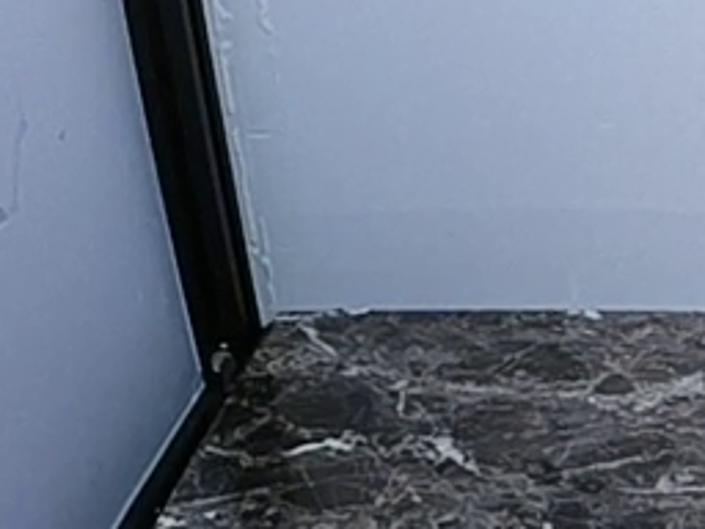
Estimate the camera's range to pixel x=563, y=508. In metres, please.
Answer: 0.315
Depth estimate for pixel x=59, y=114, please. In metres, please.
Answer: 0.385
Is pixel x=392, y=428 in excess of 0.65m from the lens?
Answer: No.
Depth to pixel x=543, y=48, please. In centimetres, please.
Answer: 43.5
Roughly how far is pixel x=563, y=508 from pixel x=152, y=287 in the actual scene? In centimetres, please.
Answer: 24.1
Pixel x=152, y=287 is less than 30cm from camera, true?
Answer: No.
